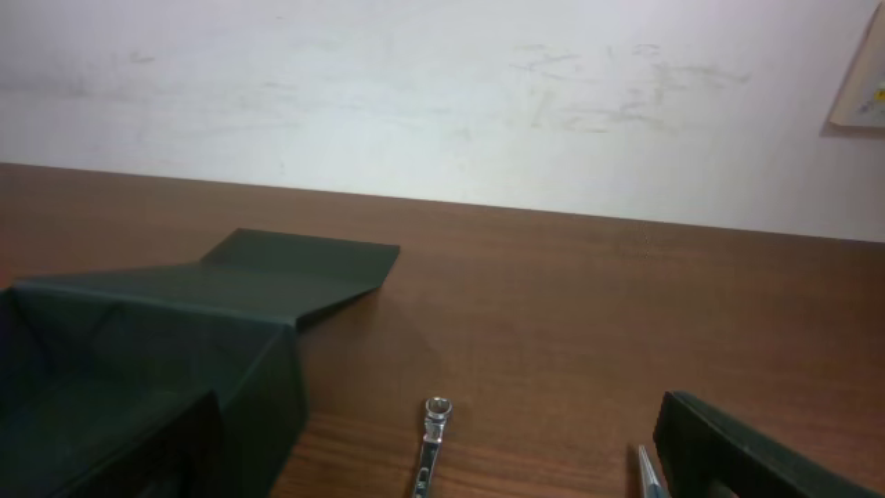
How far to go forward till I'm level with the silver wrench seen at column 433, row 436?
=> Roughly 146 mm
